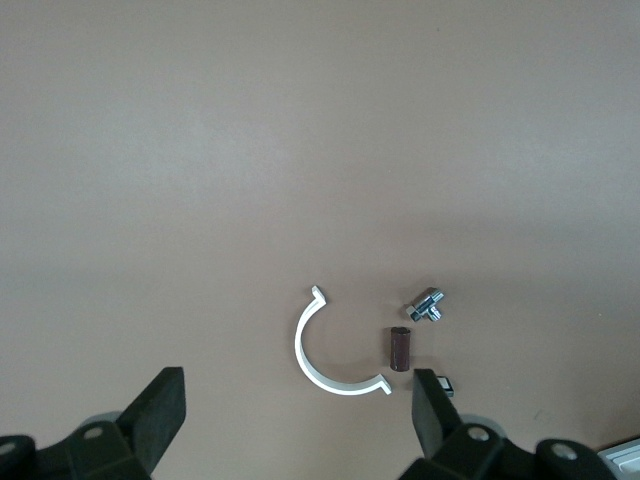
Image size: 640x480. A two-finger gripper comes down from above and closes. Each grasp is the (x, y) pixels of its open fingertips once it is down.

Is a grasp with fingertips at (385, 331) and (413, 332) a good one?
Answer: Yes

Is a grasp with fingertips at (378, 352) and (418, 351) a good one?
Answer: Yes

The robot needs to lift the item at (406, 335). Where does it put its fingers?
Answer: [[383, 346], [414, 346]]

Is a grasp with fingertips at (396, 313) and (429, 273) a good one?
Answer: No

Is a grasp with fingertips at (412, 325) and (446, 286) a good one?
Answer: Yes

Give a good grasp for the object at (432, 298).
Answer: [[416, 292], [438, 322]]

